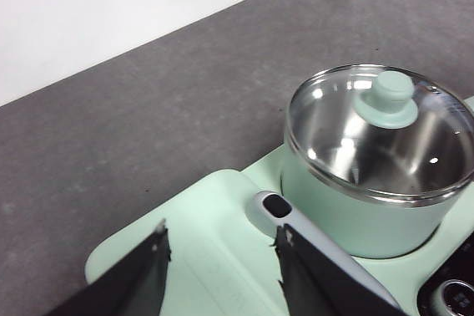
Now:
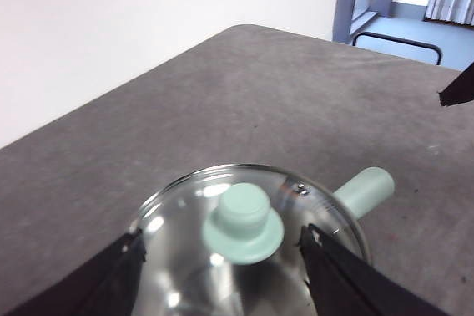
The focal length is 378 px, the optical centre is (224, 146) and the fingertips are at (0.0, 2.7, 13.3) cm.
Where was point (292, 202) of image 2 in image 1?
[423, 100]
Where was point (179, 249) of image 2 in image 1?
[323, 125]
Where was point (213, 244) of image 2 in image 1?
[362, 112]
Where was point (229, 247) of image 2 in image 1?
[374, 114]
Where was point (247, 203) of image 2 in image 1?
[397, 84]
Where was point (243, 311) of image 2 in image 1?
[358, 180]
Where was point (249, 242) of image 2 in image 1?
[390, 115]
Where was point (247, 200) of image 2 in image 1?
[397, 82]
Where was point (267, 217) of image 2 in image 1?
[408, 100]
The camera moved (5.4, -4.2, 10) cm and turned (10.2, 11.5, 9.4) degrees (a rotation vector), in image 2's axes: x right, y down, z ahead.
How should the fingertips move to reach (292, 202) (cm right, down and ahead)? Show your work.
Same point in image 1: (423, 100)
Lens distortion: small
Without the rotation = (423, 100) rotated by (-10.2, -11.5, -9.4) degrees = (329, 145)
Parallax in y = 145 − 202 = -57 px
Pixels from centre = 145 − 146 = -1 px
Depth = (focal length × move down − pixels from centre × move ahead) / parallax = (378 × (-4.2) − (-1) × 10) / (-57) = (-1587.6 − (-10)) / (-57) = -1577.6 / (-57) = 27.7 cm
Right of the camera = (x − centre x) × depth / focal length = (292 − 224) × 27.7 / 378 = 5.0 cm
Down from the camera = (y − centre y) × depth / focal length = (202 − 146) × 27.7 / 378 = 4.1 cm
Offset = (right, down, depth) − fingertips = (5.0, 4.1, 27.7) − (0.0, 2.7, 13.3) = (5.0, 1.4, 14.4) cm
Would the fingertips close on that exact spot? no
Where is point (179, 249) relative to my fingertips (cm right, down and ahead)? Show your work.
Same point in image 1: (323, 125)
Lens distortion: small
Without the rotation = (323, 125) rotated by (-10.2, -11.5, -9.4) degrees = (246, 183)
Parallax in x = 246 − 179 = 67 px
Pixels from centre = 246 − 224 = 22 px
Depth = (focal length × move right − pixels from centre × move ahead) / parallax = (378 × 5.4 − 22 × 10) / 67 = (2041.2 − 220) / 67 = 1821.2 / 67 = 27.2 cm
Right of the camera = (x − centre x) × depth / focal length = (179 − 224) × 27.2 / 378 = -3.2 cm
Down from the camera = (y − centre y) × depth / focal length = (249 − 146) × 27.2 / 378 = 7.4 cm
Offset = (right, down, depth) − fingertips = (-3.2, 7.4, 27.2) − (0.0, 2.7, 13.3) = (-3.2, 4.7, 13.9) cm
Would the fingertips close on that exact spot? no
